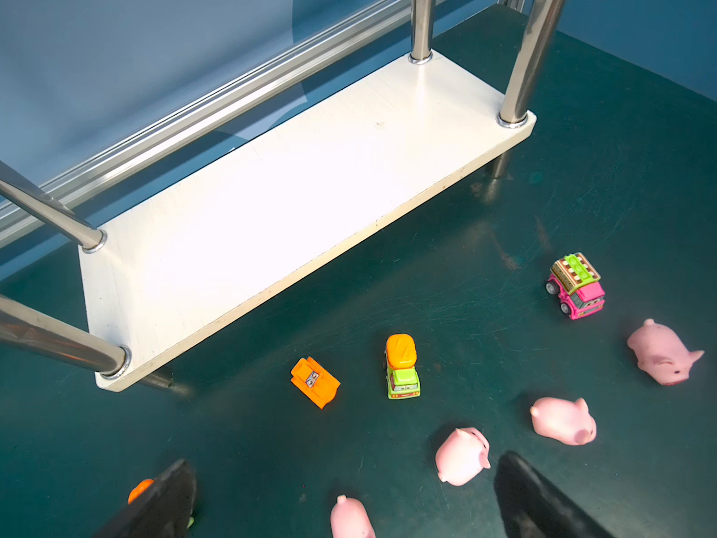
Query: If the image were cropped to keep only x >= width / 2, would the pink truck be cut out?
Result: No
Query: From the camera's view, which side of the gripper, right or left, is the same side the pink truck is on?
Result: Right
